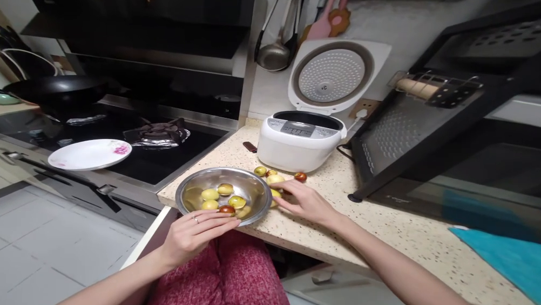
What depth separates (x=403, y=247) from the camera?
0.386 meters

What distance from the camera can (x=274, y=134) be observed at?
0.439 m

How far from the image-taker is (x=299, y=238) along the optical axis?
340mm

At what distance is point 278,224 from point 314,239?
3.06 inches

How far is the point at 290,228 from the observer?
355 millimetres

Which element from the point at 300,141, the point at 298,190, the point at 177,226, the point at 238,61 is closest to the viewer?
the point at 177,226

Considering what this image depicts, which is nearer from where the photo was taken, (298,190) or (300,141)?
(298,190)

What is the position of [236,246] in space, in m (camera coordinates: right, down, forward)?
(-0.097, 0.365, 0.453)

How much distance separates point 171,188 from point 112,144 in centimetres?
31.7

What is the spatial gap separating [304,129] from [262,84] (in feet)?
1.350

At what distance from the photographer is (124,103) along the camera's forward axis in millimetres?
945

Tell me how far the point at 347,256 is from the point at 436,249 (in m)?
0.215

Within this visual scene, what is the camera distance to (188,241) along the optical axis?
212 millimetres

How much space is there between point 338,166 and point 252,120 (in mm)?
459

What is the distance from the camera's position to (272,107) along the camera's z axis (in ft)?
2.643

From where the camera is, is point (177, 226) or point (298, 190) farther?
point (298, 190)

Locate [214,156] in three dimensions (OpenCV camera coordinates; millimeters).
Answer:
(-189, 19, 542)

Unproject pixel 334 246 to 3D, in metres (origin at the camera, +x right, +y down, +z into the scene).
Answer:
(0.123, 0.247, 0.340)

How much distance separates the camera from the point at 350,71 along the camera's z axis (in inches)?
22.25

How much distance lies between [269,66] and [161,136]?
0.482 m

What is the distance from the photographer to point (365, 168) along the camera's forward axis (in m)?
0.541

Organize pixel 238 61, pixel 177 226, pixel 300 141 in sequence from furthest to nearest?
pixel 238 61
pixel 300 141
pixel 177 226
